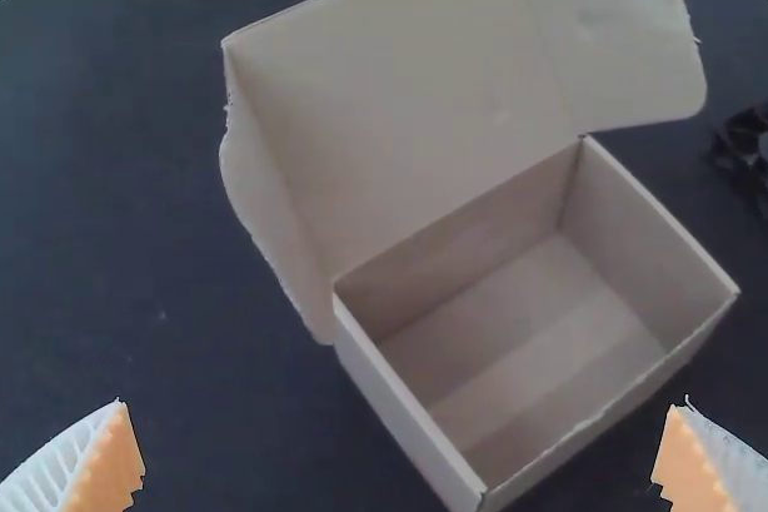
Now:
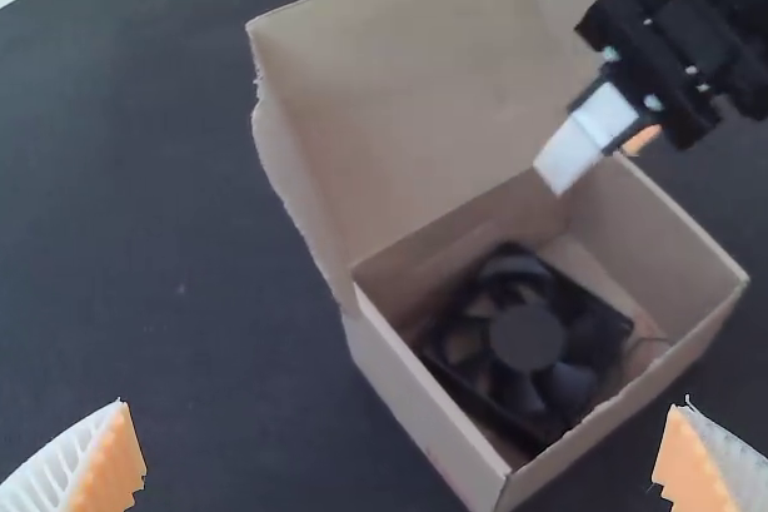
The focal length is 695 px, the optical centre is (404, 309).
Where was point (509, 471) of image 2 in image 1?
[485, 489]
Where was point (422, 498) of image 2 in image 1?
[406, 504]
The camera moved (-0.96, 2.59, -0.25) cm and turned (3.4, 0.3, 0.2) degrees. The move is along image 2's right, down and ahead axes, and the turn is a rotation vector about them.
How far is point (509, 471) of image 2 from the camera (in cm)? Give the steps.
Same point in image 1: (485, 489)
Lens distortion: too large to triangulate
Depth by eye ≈ 27.5 cm
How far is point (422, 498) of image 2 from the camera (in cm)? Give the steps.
Same point in image 1: (406, 504)
Lens distortion: small
Without the rotation = (406, 504) rotated by (-3.4, -0.3, -0.2) degrees = (403, 549)
Shift in y = 549 − 498 = 51 px
Pixels from centre = 549 − 309 = 240 px
Depth = (focal length × move down − pixels from centre × move ahead) ÷ shift = (695 × 2.59 − 240 × (-0.25)) ÷ 51 = (1800.05 − (-60)) ÷ 51 = 1860.05 ÷ 51 = 36.5 cm
